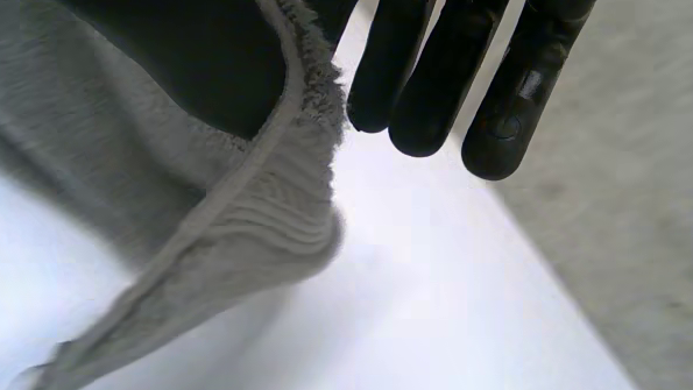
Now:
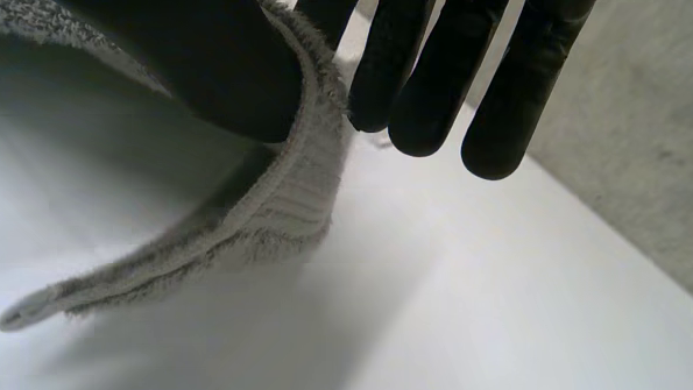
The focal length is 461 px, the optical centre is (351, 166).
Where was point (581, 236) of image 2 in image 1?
[577, 360]
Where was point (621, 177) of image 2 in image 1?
[629, 313]
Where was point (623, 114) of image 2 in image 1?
[642, 257]
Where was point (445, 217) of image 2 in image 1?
[453, 322]
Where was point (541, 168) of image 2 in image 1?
[557, 284]
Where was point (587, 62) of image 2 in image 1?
[618, 202]
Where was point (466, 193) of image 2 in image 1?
[478, 302]
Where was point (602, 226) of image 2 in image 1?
[602, 352]
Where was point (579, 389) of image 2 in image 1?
out of view
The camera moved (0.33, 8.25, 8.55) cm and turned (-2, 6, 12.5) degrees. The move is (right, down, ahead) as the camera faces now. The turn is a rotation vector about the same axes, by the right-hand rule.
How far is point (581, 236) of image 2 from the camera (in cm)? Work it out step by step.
Match in image 1: (577, 360)
Lens distortion: small
Corrected for the turn = (577, 360) rotated by (2, -6, -12.5) degrees = (550, 288)
Parallax in y = 288 − 236 = 52 px
Pixels from centre = 288 − 166 = 122 px
Depth = (focal length × move down − pixels from centre × move ahead) / parallax = (461 × 8.25 − 122 × 8.55) / 52 = (3803.25 − 1043.1) / 52 = 2760.15 / 52 = 53.1 cm
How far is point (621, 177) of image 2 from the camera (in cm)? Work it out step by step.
Match in image 1: (629, 313)
Lens distortion: small
Corrected for the turn = (629, 313) rotated by (2, -6, -12.5) degrees = (587, 234)
Parallax in y = 234 − 177 = 57 px
Pixels from centre = 234 − 166 = 68 px
Depth = (focal length × move down − pixels from centre × move ahead) / parallax = (461 × 8.25 − 68 × 8.55) / 57 = (3803.25 − 581.4) / 57 = 3221.85 / 57 = 56.5 cm
